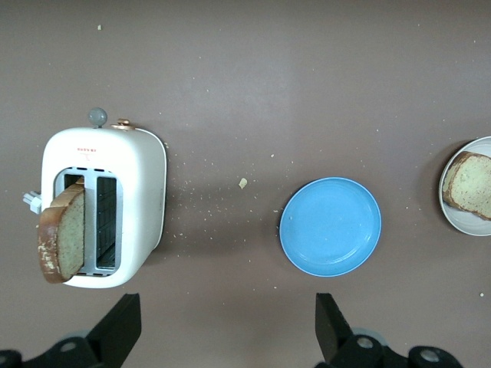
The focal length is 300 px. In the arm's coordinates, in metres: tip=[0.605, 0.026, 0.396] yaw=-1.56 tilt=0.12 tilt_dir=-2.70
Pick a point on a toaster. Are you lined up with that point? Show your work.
Toaster: pixel (103, 203)
Where the gripper would land: (231, 177)
Gap right in the image ≈ -0.178 m
Gap up in the image ≈ -0.007 m
Image right, in the arm's axes = (cos(yaw), sin(yaw)) = (cos(-1.56), sin(-1.56)) = (0.011, -1.000)
Image up, in the arm's axes = (-sin(yaw), cos(yaw)) = (1.000, 0.011)
Move = gap right * image right + gap up * image up = -0.178 * (0.011, -1.000) + (-0.007) * (1.000, 0.011) = (-0.009, 0.178) m
New position = tip + move = (0.605, 0.026) + (-0.009, 0.178) = (0.596, 0.204) m
Length of the move = sqrt((-0.009)^2 + 0.178^2) = 0.178 m
Lined up (within 0.02 m)? 0.178 >= 0.02, so no
